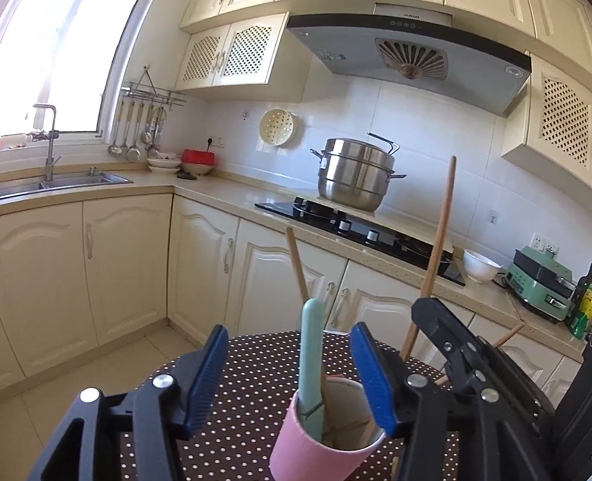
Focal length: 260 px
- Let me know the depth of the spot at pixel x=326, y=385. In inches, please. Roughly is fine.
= 8
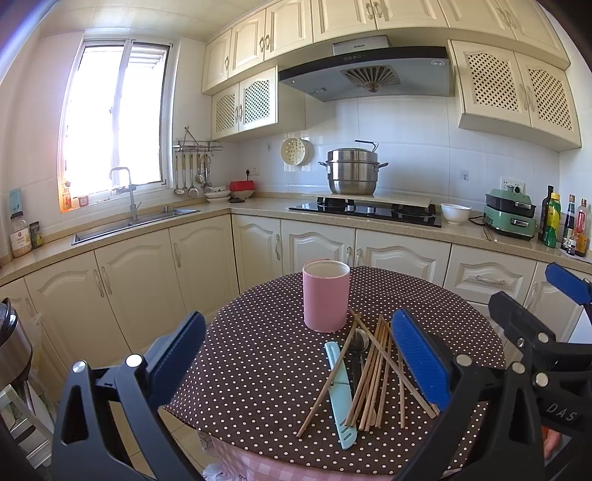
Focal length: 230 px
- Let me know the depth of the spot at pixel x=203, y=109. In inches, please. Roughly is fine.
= 62
